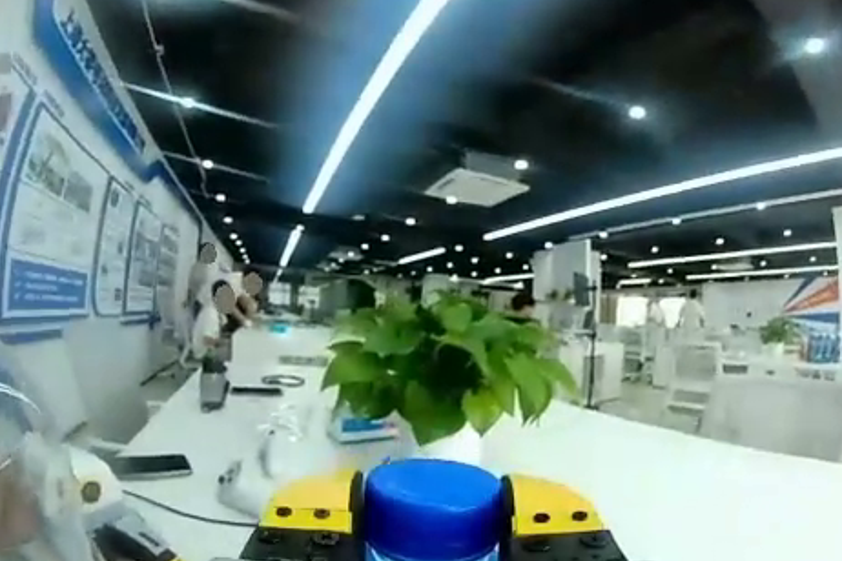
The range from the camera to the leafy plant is 0.504 metres.
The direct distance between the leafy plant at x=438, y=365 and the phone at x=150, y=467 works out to 0.479 metres.
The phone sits 0.423 metres from the camera.
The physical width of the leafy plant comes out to 0.202 metres.
